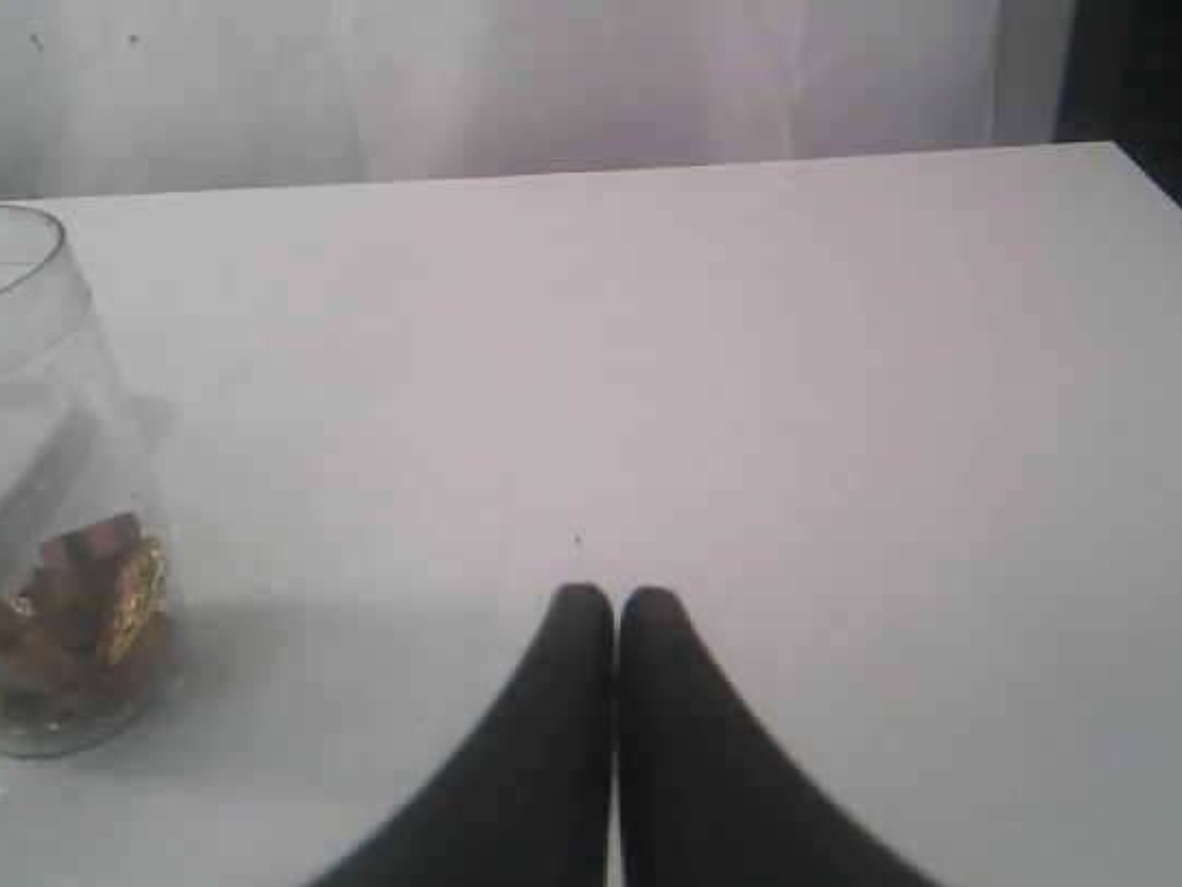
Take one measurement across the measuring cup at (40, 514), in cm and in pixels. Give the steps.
True span ≈ 13.8 cm
Edges: (40, 210), (40, 757)
Span in the image = 757 - 210 = 547 px
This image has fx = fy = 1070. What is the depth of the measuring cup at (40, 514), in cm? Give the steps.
Distance from the camera = focal length × true span / span in the image = 1070 × 13.8 / 547 = 27.0 cm
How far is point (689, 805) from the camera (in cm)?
7.6
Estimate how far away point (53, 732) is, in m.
0.273
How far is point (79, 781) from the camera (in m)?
0.268
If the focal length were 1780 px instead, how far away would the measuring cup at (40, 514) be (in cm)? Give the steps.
Distance from the camera = focal length × true span / span in the image = 1780 × 13.8 / 547 = 44.9 cm
